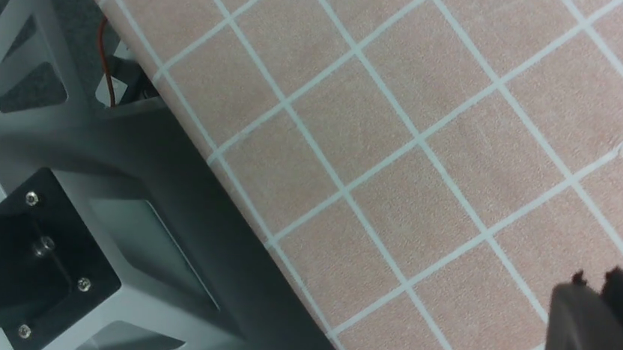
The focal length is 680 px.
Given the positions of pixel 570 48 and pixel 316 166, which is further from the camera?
pixel 316 166

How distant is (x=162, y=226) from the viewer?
0.524m

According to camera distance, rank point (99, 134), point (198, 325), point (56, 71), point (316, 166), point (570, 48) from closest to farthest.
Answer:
point (570, 48), point (316, 166), point (198, 325), point (56, 71), point (99, 134)

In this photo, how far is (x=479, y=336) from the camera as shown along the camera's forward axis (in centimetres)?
28.2

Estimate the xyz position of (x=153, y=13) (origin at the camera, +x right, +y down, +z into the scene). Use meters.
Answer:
(-0.077, -0.079, 0.334)

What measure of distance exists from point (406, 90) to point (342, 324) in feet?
0.351

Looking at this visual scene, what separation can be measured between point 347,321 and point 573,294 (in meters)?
0.202

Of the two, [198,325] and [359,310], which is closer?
[359,310]

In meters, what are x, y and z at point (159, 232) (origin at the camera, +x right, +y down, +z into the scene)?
(-0.112, 0.043, 0.507)

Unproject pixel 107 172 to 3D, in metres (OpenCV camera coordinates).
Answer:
(-0.170, -0.002, 0.572)

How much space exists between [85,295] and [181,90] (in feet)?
0.359

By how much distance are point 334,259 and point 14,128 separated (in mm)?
336

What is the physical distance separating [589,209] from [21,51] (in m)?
0.428

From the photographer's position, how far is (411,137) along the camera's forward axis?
29.3 cm

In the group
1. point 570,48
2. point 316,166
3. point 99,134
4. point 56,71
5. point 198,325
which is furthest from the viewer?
point 99,134

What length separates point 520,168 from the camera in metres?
0.279

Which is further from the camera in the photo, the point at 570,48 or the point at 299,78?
the point at 299,78

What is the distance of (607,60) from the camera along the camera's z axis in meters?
0.270

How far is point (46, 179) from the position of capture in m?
0.346

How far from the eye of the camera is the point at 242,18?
1.047 ft

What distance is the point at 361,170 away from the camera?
30.0 cm

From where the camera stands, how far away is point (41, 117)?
0.548 m

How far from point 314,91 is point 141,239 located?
0.622ft
